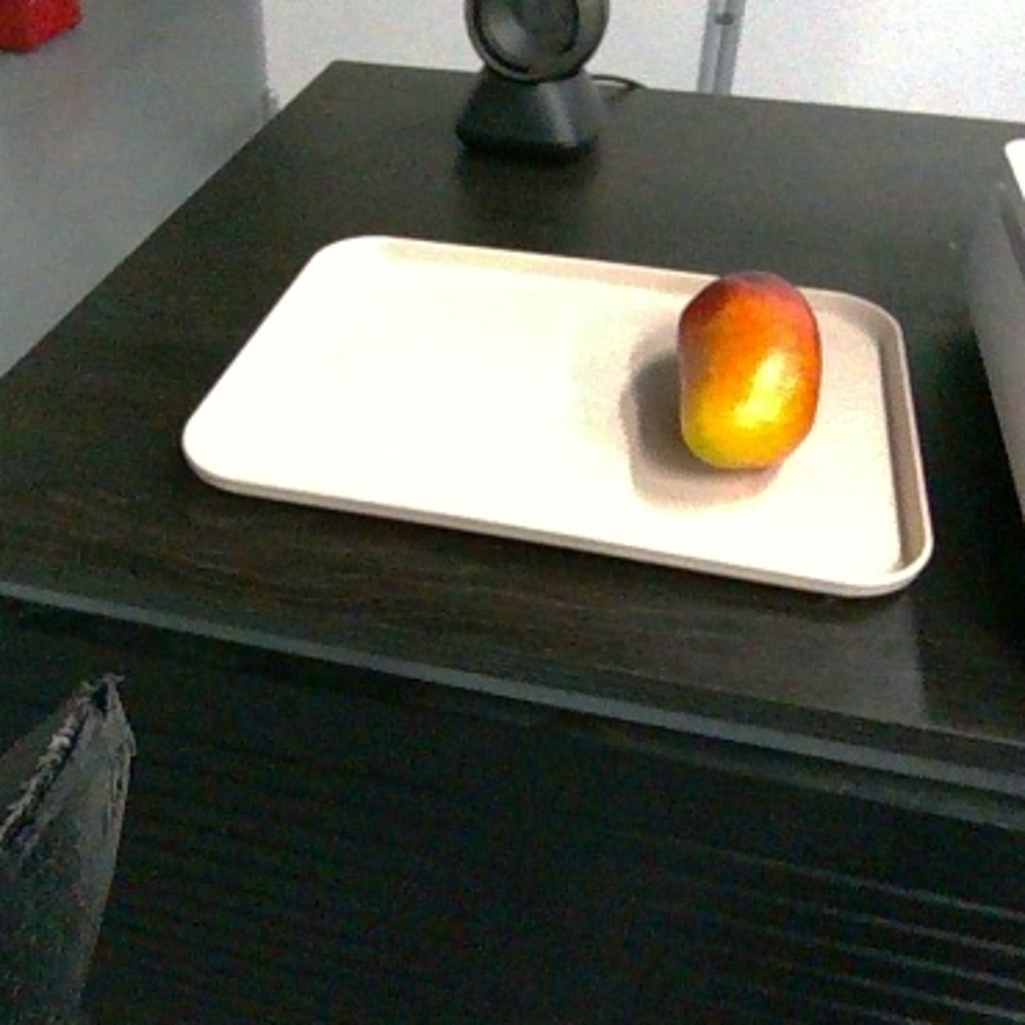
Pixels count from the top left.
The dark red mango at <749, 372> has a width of 6 cm.
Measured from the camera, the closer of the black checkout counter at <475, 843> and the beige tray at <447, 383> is the black checkout counter.
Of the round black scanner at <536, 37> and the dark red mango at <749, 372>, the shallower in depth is the dark red mango.
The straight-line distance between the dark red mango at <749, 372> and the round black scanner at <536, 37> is 36 cm.
